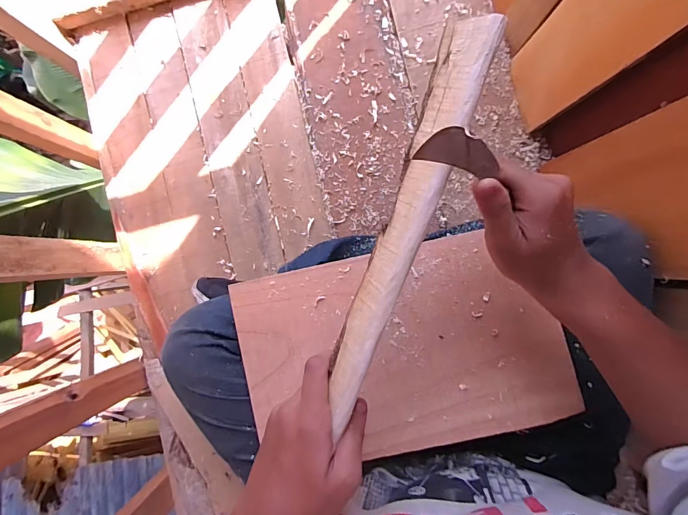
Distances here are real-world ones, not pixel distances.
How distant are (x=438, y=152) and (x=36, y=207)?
917mm

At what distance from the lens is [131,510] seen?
561 millimetres

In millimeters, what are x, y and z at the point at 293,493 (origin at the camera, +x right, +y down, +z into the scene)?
(-38, 169, 279)

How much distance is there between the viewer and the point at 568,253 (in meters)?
0.287

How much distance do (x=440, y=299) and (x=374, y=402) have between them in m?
0.127

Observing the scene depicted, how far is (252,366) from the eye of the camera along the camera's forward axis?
40.9cm

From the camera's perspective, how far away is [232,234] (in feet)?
2.112

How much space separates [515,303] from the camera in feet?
1.354

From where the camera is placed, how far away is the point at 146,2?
61.7 centimetres

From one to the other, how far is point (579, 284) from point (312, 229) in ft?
1.342

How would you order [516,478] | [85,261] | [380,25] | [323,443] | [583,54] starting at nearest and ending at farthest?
1. [323,443]
2. [516,478]
3. [583,54]
4. [85,261]
5. [380,25]

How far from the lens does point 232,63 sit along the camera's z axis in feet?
2.074

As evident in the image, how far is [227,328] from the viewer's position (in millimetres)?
429

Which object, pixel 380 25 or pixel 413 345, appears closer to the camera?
pixel 413 345

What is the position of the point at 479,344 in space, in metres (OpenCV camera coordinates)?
(0.137, 0.089, 0.412)

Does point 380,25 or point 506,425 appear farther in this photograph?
point 380,25

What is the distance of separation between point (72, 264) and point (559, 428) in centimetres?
66.7

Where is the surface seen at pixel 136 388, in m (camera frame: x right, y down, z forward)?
(-0.343, 0.214, 0.608)

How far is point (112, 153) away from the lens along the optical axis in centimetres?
64.0

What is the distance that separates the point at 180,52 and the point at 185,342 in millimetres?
522

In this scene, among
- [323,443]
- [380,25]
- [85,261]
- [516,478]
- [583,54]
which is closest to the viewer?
[323,443]

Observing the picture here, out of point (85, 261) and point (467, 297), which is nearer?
point (467, 297)

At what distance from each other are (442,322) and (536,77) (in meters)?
0.392
